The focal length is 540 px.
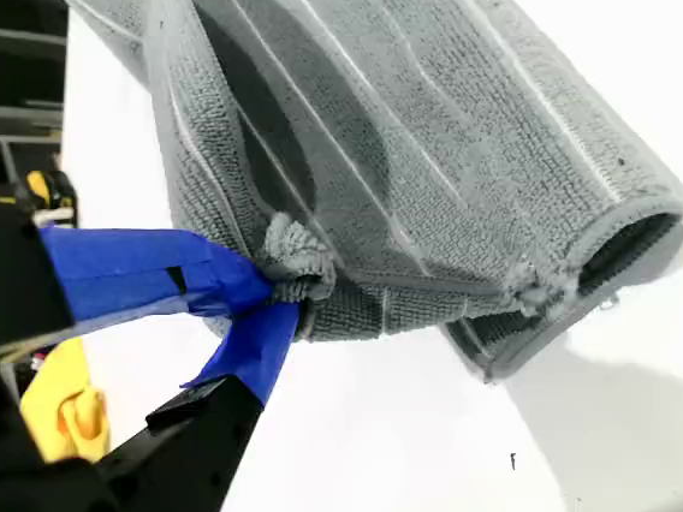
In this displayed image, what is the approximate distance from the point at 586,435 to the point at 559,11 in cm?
12.9

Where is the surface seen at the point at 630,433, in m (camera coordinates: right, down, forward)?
(0.083, 0.051, 0.159)

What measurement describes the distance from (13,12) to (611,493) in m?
2.431

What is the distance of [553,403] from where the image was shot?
17.8cm

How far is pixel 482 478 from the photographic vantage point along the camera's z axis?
203mm

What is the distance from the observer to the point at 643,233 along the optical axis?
146mm

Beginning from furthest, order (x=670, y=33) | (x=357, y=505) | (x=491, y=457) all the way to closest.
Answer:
(x=357, y=505), (x=491, y=457), (x=670, y=33)

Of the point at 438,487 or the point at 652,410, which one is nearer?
the point at 652,410

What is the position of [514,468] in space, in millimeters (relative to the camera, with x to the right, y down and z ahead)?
(60, 74, 191)

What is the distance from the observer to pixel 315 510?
29.8 centimetres

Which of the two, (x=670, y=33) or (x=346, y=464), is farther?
(x=346, y=464)

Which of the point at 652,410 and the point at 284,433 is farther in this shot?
the point at 284,433

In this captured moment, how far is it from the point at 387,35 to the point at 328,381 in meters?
0.170

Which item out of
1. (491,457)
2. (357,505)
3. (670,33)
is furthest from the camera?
(357,505)

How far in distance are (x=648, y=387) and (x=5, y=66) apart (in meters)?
2.401

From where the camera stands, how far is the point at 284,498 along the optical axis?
1.068 ft

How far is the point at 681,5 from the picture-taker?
137 mm

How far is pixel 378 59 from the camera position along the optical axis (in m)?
0.185

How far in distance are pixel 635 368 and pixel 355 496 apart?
15.9cm

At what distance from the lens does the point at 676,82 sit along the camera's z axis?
0.139 metres

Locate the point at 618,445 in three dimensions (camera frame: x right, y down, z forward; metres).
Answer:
(0.081, 0.056, 0.162)

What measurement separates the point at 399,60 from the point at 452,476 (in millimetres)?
156

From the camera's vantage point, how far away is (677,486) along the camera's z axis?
0.149 m
